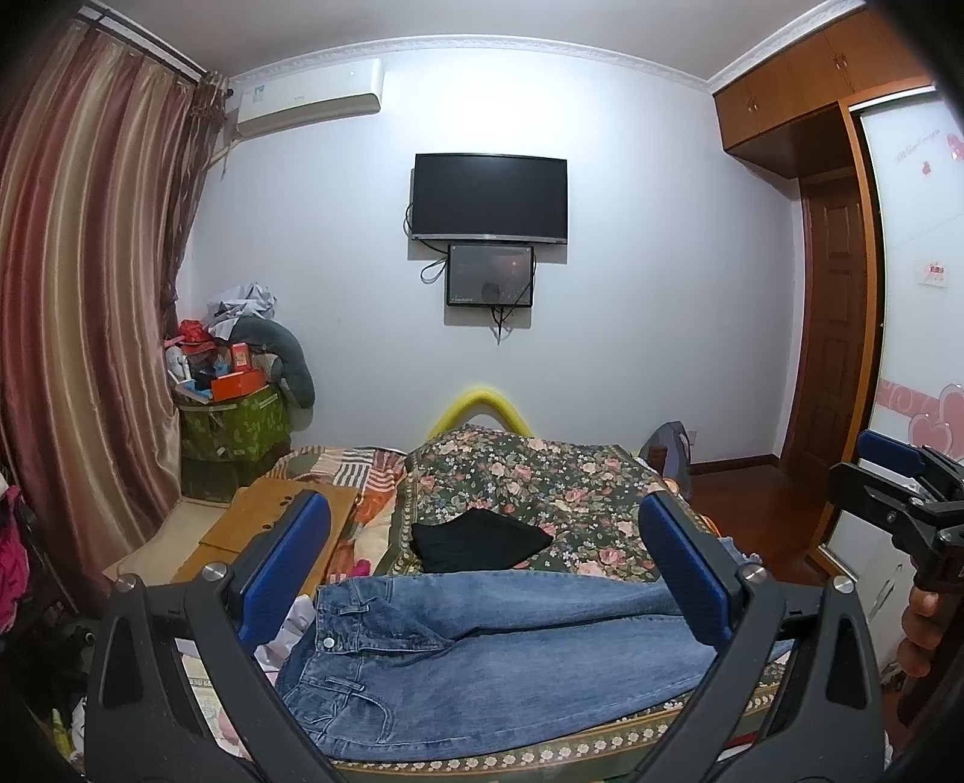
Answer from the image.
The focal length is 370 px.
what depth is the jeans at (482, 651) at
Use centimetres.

about 38.2 centimetres

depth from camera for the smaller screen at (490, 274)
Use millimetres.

about 1654 millimetres

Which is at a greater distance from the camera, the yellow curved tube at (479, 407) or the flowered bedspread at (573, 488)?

the yellow curved tube

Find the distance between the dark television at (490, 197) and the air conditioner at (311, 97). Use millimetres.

about 1137 millimetres

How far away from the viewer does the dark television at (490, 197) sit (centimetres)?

about 157.5 centimetres

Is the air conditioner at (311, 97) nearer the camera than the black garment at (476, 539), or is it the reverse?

the black garment

